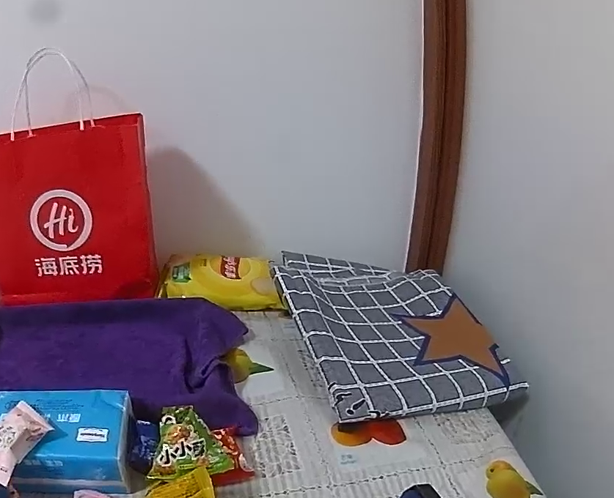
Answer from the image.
> Could you estimate how far the surface at (31, 7) is from the camera? (in centimetres) Answer in JSON.
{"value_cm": 51.3}
> Find the depth of the surface at (6, 302). (in centimetres) Answer in JSON.
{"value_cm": 53.7}
> Nearer to camera: the surface at (11, 28), or the surface at (361, 440)? Answer in JSON.
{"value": "surface at (361, 440)"}
> I'm wondering how far the surface at (361, 440) is from the surface at (503, 53). (in centimetres) Answer in JSON.
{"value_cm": 56.3}
> Depth reading at the surface at (540, 392)? (in centimetres) Answer in JSON.
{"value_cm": 52.4}
> What distance is there between the surface at (31, 7) and the surface at (11, 28)? (in centimetres) Answer in JSON.
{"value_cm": 4.4}
> Roughly how far is the surface at (26, 251) from the surface at (6, 302) in the actual scene? (in centimetres) Answer in JSON.
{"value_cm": 9.1}
> Less than 40cm between the lens and the surface at (503, 53)? Answer in JSON.
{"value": false}
